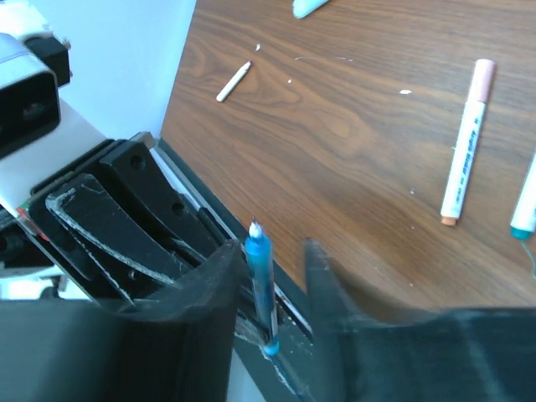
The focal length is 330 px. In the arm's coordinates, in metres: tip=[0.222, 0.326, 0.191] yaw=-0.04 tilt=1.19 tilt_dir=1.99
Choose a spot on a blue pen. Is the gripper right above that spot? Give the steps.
Blue pen: pixel (257, 247)
Going straight down, the gripper lands at: (433, 244)
Error right in the picture: about 0.020 m (measured in the arm's xy plane; from this camera angle, the point appears left of the landing spot)
Error up in the picture: about 0.000 m
Picture right, in the arm's axes = (cos(yaw), sin(yaw)) = (cos(-0.04), sin(-0.04)) = (0.999, -0.040)
Picture up, in the arm's axes = (-sin(yaw), cos(yaw)) = (0.040, 0.999)
Move = error right * picture right + error up * picture up = 0.020 * (0.999, -0.040) + 0.000 * (0.040, 0.999) = (0.020, -0.001) m
Goal = tip + move = (0.222, 0.326) + (0.020, -0.001) = (0.242, 0.325) m
Length of the move = sqrt(0.020^2 + (-0.001)^2) = 0.02002 m
Lined up (within 0.02 m)? 0.02002 >= 0.02, so no
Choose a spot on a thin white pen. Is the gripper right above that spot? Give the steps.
Thin white pen: pixel (243, 70)
Going straight down, the gripper lands at: (433, 244)
Error right in the picture: about -0.236 m
Error up in the picture: about 0.237 m
Picture right, in the arm's axes = (cos(yaw), sin(yaw)) = (cos(-0.04), sin(-0.04)) = (0.999, -0.040)
Picture up, in the arm's axes = (-sin(yaw), cos(yaw)) = (0.040, 0.999)
Move = error right * picture right + error up * picture up = -0.236 * (0.999, -0.040) + 0.237 * (0.040, 0.999) = (-0.226, 0.246) m
Goal = tip + move = (0.222, 0.326) + (-0.226, 0.246) = (-0.004, 0.572) m
Length of the move = sqrt((-0.226)^2 + 0.246^2) = 0.334 m
Lined up (within 0.02 m)? 0.334 >= 0.02, so no
